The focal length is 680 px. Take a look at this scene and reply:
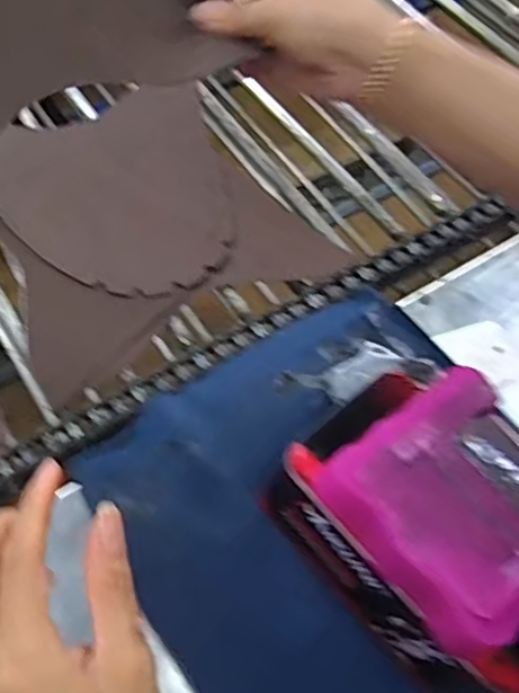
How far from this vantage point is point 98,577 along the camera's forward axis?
0.26 metres

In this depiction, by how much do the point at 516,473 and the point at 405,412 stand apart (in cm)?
6.0

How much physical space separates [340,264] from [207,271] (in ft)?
0.41

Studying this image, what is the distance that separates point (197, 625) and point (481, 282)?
1.210ft

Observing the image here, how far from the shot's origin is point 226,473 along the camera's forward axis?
457 millimetres

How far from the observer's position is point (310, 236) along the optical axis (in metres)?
0.63

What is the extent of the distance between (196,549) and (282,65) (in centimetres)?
29.7

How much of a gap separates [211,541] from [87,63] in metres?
0.29

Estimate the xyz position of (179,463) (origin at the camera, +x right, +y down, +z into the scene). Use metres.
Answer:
(-0.056, 0.078, 0.455)

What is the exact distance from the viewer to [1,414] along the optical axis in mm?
473

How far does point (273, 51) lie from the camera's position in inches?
15.95

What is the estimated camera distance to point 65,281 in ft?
1.77

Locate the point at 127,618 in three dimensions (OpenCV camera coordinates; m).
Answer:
(-0.051, 0.103, 0.257)

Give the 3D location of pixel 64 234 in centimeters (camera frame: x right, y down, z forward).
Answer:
(-16.5, -9.4, 54.9)

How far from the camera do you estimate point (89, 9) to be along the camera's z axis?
0.37 m

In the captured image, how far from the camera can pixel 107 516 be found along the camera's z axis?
0.890 ft

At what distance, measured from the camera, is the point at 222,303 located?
56.2 centimetres

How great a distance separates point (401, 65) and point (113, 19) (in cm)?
16.3

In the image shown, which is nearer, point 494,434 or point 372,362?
point 494,434
